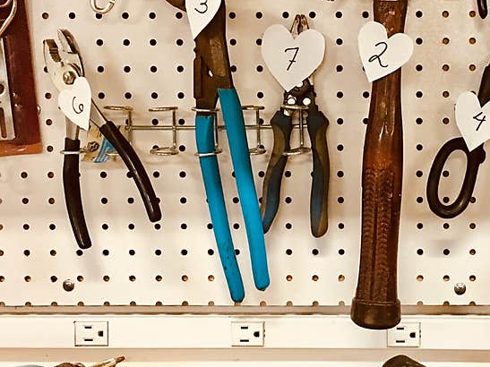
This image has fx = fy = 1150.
[request] What's the straight distance from the wooden hammer handle located at (382, 193) over to the blue handled pliers located at (234, 127)?
[reply] approx 146 mm
[request] Checking: how far is point (372, 278) from point (481, 339)?
[reply] Around 152 mm, point to point.
[request] Depth reading at the wooden hammer handle located at (382, 193)?
[reply] Approximately 1018 mm.
[request] In three-dimensional space, how far apart are point (450, 251) and point (309, 314)?
[reply] roughly 151 mm
[request] What depth would a depth sensor at the camera report for the blue handled pliers located at (234, 127)?
[reply] Roughly 1028 mm.
[request] Find the distance between point (450, 251) and the camera.
[reply] Maybe 1097 mm.
[request] Estimate how far from the lens point (372, 278) is.
[reply] 1011 mm.
